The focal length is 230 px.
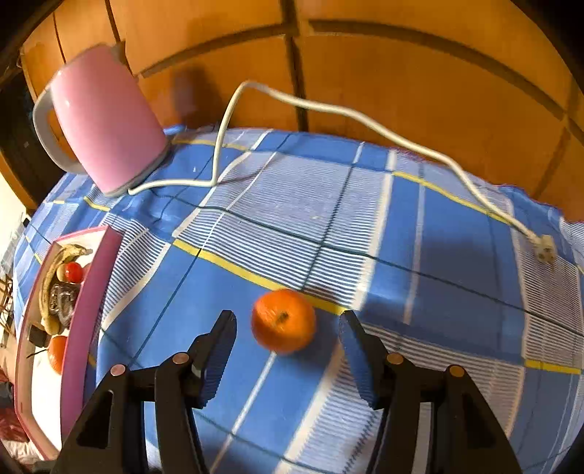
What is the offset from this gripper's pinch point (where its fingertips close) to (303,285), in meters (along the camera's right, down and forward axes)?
(0.010, -0.015, 0.028)

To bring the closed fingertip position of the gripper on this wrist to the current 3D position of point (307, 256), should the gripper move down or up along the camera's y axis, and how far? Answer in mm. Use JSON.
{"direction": "up", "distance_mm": 35}

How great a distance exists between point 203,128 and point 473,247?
0.426 metres

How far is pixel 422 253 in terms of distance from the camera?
156 millimetres

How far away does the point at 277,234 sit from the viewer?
182mm

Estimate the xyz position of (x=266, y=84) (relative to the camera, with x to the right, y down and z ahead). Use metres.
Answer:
(-0.029, -0.237, 0.246)

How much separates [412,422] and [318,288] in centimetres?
11.5

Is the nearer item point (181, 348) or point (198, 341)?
point (198, 341)

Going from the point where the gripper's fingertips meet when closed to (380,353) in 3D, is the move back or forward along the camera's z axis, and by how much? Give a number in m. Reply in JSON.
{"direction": "back", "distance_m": 0.050}

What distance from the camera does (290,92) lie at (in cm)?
24.8

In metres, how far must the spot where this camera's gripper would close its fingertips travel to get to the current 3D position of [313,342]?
0.026

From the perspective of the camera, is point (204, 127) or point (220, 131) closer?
point (220, 131)

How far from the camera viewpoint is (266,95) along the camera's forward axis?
0.261 metres

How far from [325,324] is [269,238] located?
0.082 m

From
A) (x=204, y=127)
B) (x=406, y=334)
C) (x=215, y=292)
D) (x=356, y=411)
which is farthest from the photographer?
(x=204, y=127)

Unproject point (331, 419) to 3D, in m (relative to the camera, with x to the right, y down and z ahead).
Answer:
(0.026, 0.099, 0.106)

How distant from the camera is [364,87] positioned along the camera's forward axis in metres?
0.203

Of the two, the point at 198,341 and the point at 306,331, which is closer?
the point at 198,341

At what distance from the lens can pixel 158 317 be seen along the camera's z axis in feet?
0.497

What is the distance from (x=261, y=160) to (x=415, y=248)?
188 millimetres

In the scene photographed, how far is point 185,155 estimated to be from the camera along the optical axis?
273 mm

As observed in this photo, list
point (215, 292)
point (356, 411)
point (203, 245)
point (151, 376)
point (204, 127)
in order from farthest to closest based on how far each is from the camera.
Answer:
point (204, 127), point (203, 245), point (215, 292), point (356, 411), point (151, 376)

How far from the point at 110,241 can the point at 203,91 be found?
0.919ft

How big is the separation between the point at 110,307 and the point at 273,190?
18.3 centimetres

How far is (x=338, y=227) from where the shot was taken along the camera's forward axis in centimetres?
18.0

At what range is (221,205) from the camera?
0.677 feet

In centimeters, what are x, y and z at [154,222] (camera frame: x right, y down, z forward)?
(-13.9, -3.4, 20.5)
